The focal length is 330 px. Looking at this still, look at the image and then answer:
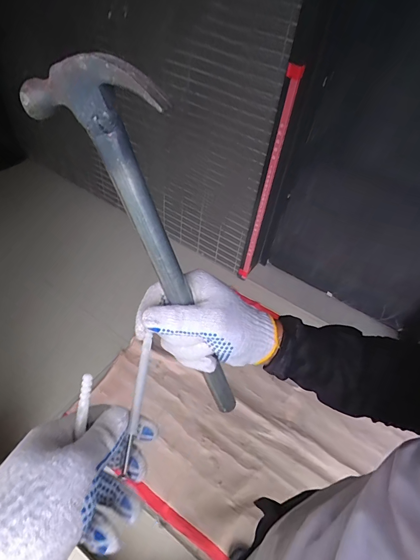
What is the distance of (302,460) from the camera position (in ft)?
4.490

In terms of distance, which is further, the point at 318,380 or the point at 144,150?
the point at 144,150

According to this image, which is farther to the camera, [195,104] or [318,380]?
[195,104]

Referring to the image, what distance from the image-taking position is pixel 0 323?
6.721 feet

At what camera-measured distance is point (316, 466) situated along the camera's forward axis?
135.5 centimetres

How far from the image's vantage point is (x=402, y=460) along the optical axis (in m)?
0.256

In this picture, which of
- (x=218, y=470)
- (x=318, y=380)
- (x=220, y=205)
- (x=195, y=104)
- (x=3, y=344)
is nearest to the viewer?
(x=318, y=380)

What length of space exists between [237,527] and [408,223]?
4.387 ft

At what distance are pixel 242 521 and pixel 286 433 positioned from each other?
1.232 ft

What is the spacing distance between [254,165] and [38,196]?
52.71 inches

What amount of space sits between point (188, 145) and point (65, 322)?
1.384 metres

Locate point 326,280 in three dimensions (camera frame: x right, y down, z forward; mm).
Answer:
(627, 4, 1764)

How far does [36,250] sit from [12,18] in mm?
1199

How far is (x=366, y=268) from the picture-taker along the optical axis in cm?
157.7

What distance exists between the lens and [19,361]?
2104mm

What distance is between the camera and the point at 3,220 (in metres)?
1.955

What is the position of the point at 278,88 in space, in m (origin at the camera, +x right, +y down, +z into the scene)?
(0.272, -0.754, 1.295)

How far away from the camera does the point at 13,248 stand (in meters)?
2.023

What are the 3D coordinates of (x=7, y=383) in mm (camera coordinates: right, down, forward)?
(-1255, 641, 2039)

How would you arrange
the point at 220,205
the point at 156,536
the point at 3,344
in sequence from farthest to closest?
the point at 3,344
the point at 220,205
the point at 156,536

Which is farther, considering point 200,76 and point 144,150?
point 144,150

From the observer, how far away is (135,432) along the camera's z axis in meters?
0.271

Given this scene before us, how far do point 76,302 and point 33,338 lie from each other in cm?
36.4
